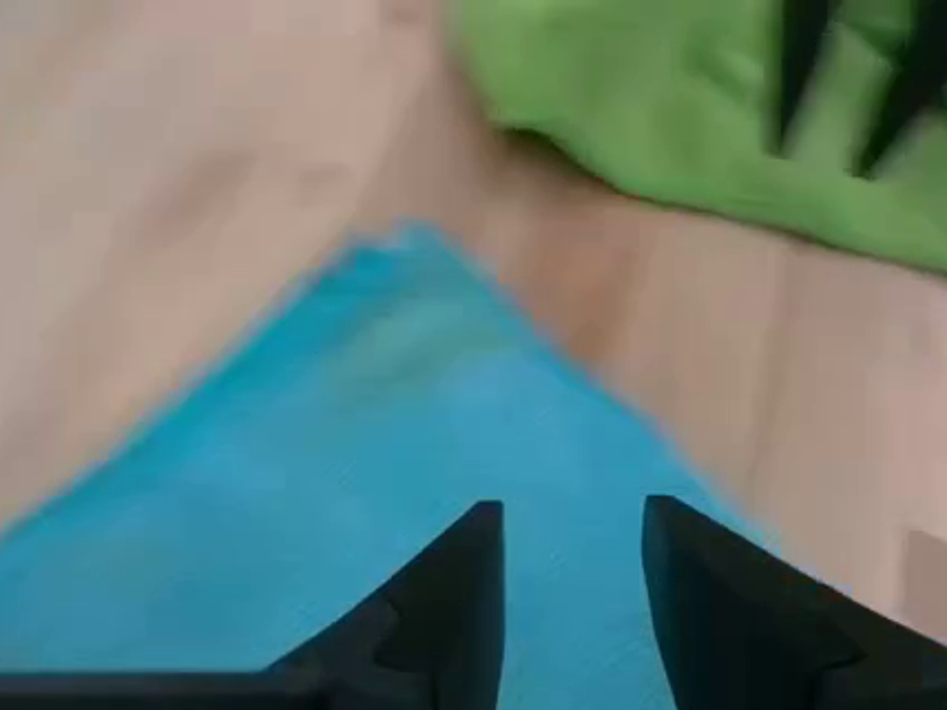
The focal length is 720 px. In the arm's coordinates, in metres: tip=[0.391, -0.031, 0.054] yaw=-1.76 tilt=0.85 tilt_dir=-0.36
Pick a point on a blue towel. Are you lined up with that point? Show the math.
Blue towel: pixel (397, 408)
Spot straight below the gripper: (503, 608)
Error right in the image: about -0.027 m
Error up in the image: about 0.045 m
Image right, in the arm's axes = (cos(yaw), sin(yaw)) = (cos(-1.76), sin(-1.76)) = (-0.188, -0.982)
Image up, in the arm's axes = (-sin(yaw), cos(yaw)) = (0.982, -0.188)
Move = error right * image right + error up * image up = -0.027 * (-0.188, -0.982) + 0.045 * (0.982, -0.188) = (0.049, 0.018) m
Goal = tip + move = (0.391, -0.031) + (0.049, 0.018) = (0.440, -0.013) m
Length of the move = sqrt(0.049^2 + 0.018^2) = 0.052 m
Lined up (within 0.02 m)? 0.052 >= 0.02, so no
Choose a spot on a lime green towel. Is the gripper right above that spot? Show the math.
Lime green towel: pixel (638, 78)
Spot straight below the gripper: (503, 608)
Error right in the image: about 0.042 m
Error up in the image: about 0.168 m
Image right, in the arm's axes = (cos(yaw), sin(yaw)) = (cos(-1.76), sin(-1.76)) = (-0.188, -0.982)
Image up, in the arm's axes = (-sin(yaw), cos(yaw)) = (0.982, -0.188)
Move = error right * image right + error up * image up = 0.042 * (-0.188, -0.982) + 0.168 * (0.982, -0.188) = (0.157, -0.073) m
Goal = tip + move = (0.391, -0.031) + (0.157, -0.073) = (0.548, -0.104) m
Length of the move = sqrt(0.157^2 + (-0.073)^2) = 0.173 m
Lined up (within 0.02 m)? 0.173 >= 0.02, so no
